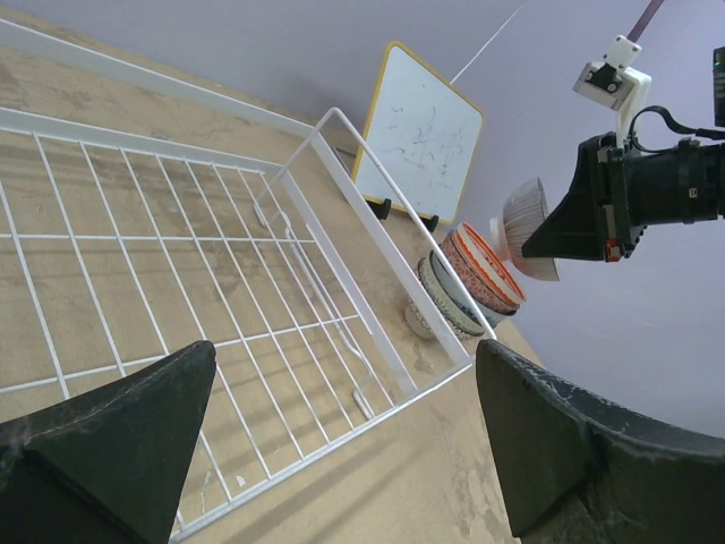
Query: Along the approach vector, what's the offset from the TCP to the dish rack at x=197, y=193?
Result: The fingertips would come level with the dish rack at x=197, y=193 after a forward move of 260 mm.
Query: Left of the end effector or right of it, where's the dish rack at x=197, y=193?
Result: To line up with the dish rack at x=197, y=193, the gripper must shift left.
